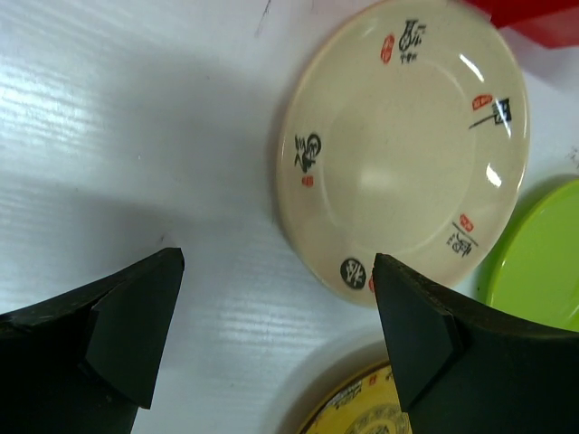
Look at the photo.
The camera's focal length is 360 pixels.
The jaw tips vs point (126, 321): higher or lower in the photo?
Higher.
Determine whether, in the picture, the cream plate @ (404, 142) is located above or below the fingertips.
Above.
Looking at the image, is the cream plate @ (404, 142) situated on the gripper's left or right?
Right.
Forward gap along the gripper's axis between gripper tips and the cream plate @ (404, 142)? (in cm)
Around 6.7cm.
